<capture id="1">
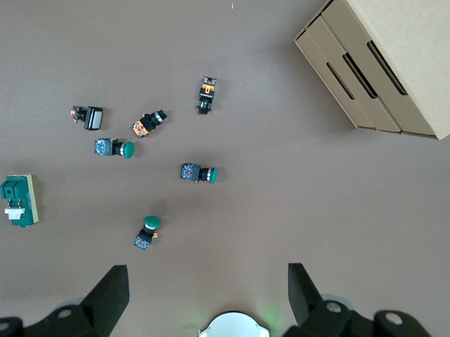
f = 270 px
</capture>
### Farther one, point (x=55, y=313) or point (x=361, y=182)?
point (x=361, y=182)

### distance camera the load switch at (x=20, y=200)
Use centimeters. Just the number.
62.2

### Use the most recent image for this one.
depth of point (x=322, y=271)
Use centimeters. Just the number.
69.4

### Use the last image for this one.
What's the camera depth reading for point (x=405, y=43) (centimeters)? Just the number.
34.2

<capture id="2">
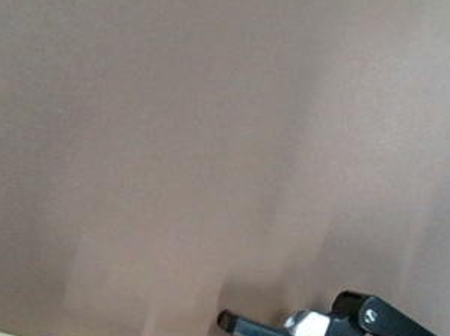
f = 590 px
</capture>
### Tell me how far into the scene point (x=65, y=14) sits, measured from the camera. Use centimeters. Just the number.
18.7

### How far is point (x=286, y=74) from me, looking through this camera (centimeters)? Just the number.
23.9

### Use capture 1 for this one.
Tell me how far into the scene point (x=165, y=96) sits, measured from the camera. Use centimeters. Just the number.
60.4

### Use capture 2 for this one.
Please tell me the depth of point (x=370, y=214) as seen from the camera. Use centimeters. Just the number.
27.8

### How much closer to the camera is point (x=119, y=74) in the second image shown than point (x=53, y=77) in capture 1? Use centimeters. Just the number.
39.7

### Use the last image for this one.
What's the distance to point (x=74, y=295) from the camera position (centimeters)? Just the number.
19.7

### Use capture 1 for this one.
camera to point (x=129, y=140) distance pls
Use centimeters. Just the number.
62.5

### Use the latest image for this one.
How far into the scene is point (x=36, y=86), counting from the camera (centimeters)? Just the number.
18.4

